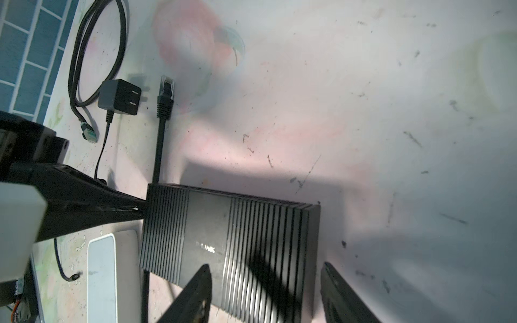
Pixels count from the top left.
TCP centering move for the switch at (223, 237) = left: 1 in, up: 0 in
